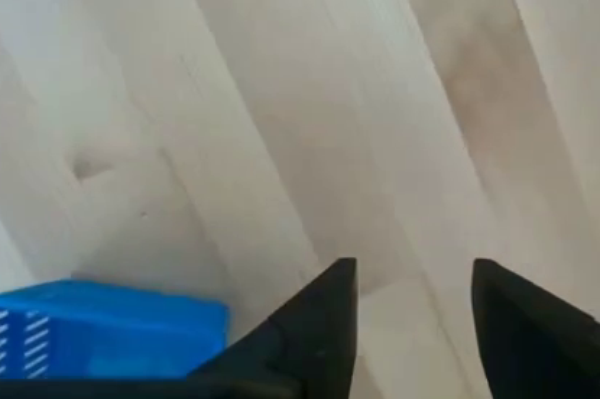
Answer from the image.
> Figure out the three-component gripper-frame offset to the loose blue basket at column 81, row 333. Reply in plain English.
The move is 16.1 centimeters left, 9.5 centimeters down and 10.6 centimeters forward.
